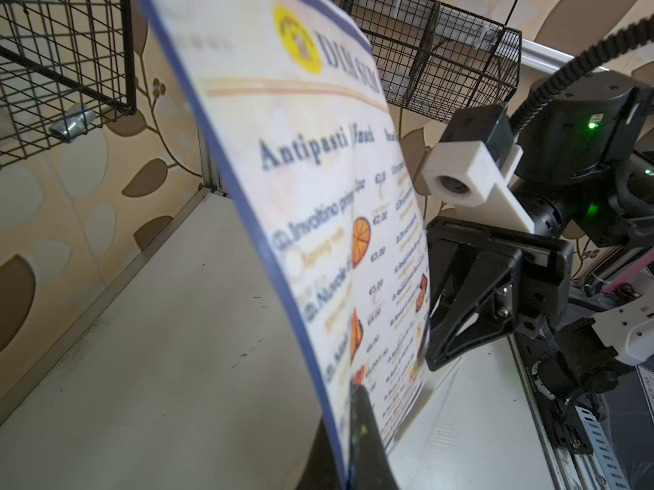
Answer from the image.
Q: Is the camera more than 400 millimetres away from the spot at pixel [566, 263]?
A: nope
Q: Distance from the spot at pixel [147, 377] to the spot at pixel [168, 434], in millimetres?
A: 77 millimetres
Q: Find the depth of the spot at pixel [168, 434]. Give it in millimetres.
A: 347 millimetres
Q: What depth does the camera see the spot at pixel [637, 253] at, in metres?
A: 0.602 metres
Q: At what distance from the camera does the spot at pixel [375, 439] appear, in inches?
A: 2.7 inches
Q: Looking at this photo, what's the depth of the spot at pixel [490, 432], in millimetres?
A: 408 millimetres
